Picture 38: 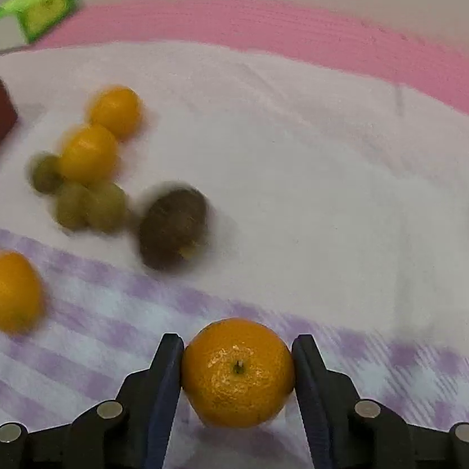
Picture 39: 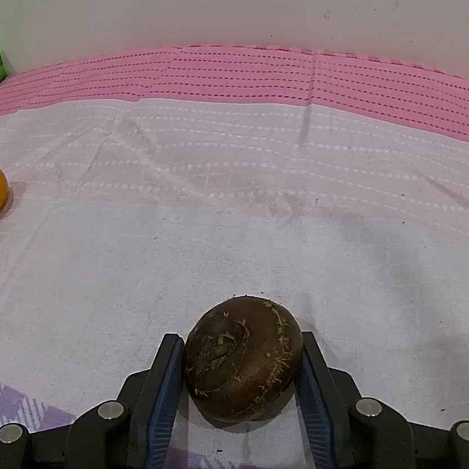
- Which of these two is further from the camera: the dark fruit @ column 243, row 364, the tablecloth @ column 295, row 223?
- The tablecloth
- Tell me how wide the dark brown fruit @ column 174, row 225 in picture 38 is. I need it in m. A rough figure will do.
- About 0.04 metres
